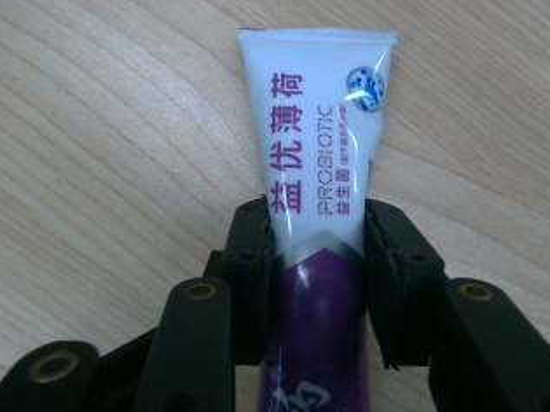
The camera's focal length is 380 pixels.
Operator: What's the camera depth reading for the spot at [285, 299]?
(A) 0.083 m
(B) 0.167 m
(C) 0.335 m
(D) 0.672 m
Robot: (A) 0.083 m
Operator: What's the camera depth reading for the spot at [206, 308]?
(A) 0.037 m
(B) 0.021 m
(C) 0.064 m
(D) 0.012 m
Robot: (C) 0.064 m
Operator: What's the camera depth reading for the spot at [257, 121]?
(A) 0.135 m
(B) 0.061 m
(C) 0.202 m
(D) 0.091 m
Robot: (D) 0.091 m
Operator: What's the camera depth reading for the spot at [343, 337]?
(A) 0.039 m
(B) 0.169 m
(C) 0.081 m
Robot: (C) 0.081 m
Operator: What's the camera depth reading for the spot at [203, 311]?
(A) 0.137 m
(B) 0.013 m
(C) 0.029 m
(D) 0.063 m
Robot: (D) 0.063 m
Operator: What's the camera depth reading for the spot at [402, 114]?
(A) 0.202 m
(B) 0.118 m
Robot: (B) 0.118 m
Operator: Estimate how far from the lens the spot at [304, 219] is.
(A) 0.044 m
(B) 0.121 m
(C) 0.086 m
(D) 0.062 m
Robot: (C) 0.086 m
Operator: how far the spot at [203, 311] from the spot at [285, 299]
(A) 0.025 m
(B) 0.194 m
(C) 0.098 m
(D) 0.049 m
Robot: (A) 0.025 m
